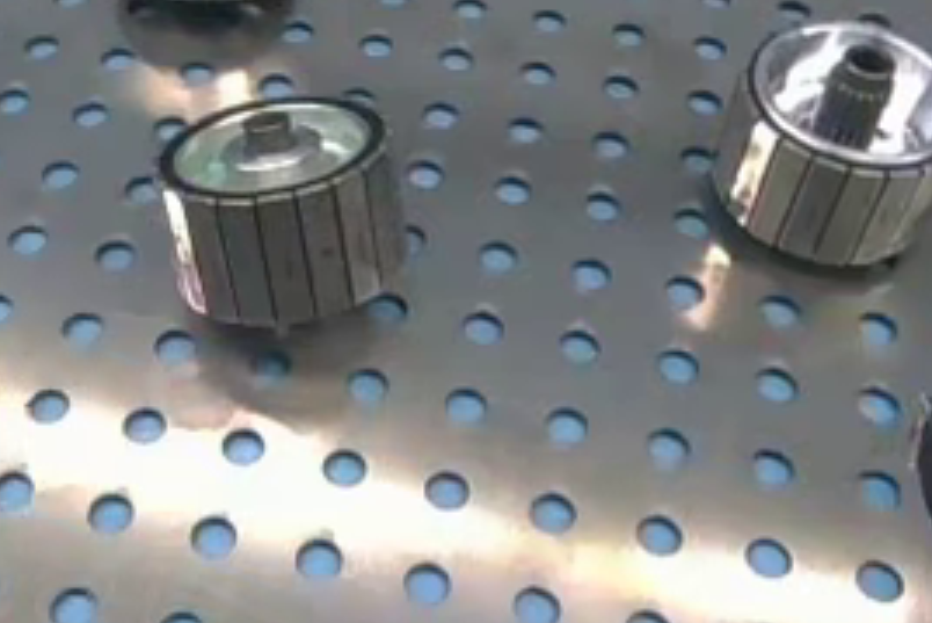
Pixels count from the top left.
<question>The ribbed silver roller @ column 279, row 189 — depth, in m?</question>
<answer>0.211 m</answer>
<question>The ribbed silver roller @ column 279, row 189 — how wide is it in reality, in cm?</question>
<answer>3.7 cm</answer>
